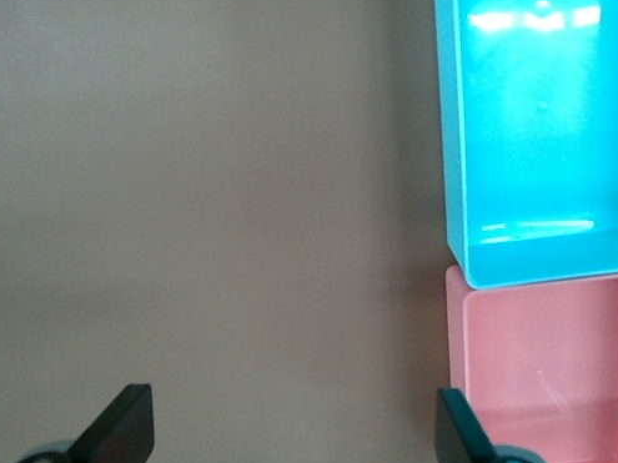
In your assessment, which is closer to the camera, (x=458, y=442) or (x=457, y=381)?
(x=458, y=442)

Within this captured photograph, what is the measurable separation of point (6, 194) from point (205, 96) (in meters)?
0.24

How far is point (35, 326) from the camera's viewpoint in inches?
22.62

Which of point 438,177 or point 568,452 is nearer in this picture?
point 438,177

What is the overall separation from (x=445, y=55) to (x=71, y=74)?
1.234 feet

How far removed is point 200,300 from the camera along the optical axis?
1.851 feet

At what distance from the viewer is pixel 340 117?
0.51m

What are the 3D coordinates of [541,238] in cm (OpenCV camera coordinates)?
(26.7, 0.9, 54.1)

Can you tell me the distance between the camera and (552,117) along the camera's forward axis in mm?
509

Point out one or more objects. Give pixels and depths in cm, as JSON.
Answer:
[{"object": "blue bin", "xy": [455, 107], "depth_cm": 42.7}]

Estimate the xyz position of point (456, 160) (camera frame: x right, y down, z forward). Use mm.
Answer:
(139, -67, 450)

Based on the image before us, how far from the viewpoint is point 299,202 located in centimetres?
53.3

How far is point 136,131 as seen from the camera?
0.51 m

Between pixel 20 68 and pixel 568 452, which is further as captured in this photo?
pixel 568 452

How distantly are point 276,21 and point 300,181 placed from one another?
165mm

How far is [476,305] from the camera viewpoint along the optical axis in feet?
1.84

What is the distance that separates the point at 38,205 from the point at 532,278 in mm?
521

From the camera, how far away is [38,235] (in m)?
0.55
